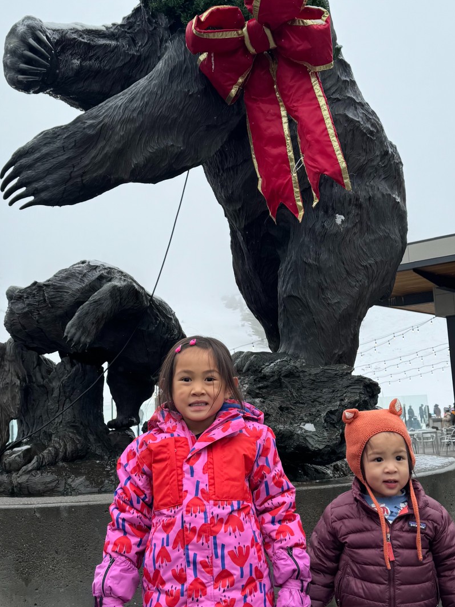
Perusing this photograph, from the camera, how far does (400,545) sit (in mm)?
2028

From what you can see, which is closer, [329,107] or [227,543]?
[227,543]

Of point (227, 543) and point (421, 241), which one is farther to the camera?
point (421, 241)

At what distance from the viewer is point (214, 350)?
1.99 metres

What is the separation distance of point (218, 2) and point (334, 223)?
3.42 ft

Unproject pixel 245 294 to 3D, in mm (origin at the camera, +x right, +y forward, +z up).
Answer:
(94, 3929, 50)

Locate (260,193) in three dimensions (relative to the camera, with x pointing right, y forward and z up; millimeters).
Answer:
(151, 3441, 504)

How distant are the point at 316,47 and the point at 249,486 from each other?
1797 millimetres

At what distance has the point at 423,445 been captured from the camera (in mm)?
15925

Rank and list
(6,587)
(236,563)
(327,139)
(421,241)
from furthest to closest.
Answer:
(421,241)
(327,139)
(6,587)
(236,563)

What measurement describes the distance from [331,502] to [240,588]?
55 centimetres

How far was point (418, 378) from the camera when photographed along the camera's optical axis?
49.9m

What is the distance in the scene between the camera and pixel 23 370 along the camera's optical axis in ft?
11.2

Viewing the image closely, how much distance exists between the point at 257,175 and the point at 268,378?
0.88 metres

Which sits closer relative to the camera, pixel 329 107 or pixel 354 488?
pixel 354 488

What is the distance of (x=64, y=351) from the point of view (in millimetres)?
3336

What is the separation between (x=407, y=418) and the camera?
22907 mm

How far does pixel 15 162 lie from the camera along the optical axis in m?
2.92

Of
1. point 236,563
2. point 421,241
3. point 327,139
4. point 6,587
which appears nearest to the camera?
point 236,563

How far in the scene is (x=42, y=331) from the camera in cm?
328

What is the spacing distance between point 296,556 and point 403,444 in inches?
18.7

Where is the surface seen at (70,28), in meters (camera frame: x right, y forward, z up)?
(-0.72, 3.45, 1.26)

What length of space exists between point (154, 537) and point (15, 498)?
1.26 meters
